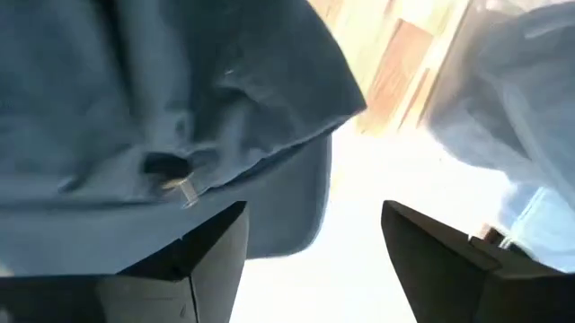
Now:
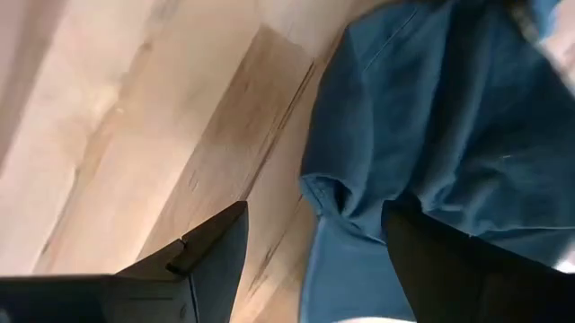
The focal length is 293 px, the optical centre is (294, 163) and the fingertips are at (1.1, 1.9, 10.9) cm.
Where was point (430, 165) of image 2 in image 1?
[140, 103]
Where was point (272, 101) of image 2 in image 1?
out of view
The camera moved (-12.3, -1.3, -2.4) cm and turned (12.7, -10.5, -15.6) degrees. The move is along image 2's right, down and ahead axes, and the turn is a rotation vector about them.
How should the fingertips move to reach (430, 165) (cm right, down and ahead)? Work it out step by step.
Same point in image 1: (140, 103)
Lens distortion: small
Without the rotation = (140, 103) rotated by (-12.7, 10.5, 15.6) degrees = (217, 142)
Shift in x = 217 − 430 = -213 px
Pixels from centre = 217 − 294 = -77 px
Depth = (focal length × move right − pixels from centre × move ahead) / shift = (293 × (-12.3) − (-77) × (-2.4)) / (-213) = (-3603.9 − 184.8) / (-213) = -3788.7 / (-213) = 17.8 cm
Right of the camera = (x − centre x) × depth / focal length = (430 − 294) × 17.8 / 293 = 8.3 cm
Down from the camera = (y − centre y) × depth / focal length = (165 − 163) × 17.8 / 293 = 0.1 cm
Offset = (right, down, depth) − fingertips = (8.3, 0.1, 17.8) − (1.1, 1.9, 10.9) = (7.2, -1.8, 6.9) cm
Is that point where the fingertips would close? no
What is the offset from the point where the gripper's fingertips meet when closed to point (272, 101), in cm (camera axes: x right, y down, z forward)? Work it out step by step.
Same point in image 1: out of view, so can't triangulate
Estimated depth ≈ 17.8 cm
Right of the camera = (x − centre x) × depth / focal length = (272 − 294) × 17.8 / 293 = -1.3 cm
Down from the camera = (y − centre y) × depth / focal length = (101 − 163) × 17.8 / 293 = -3.8 cm
Offset = (right, down, depth) − fingertips = (-1.3, -3.8, 17.8) − (1.1, 1.9, 10.9) = (-2.4, -5.7, 6.9) cm
Is that point where the fingertips would close? no
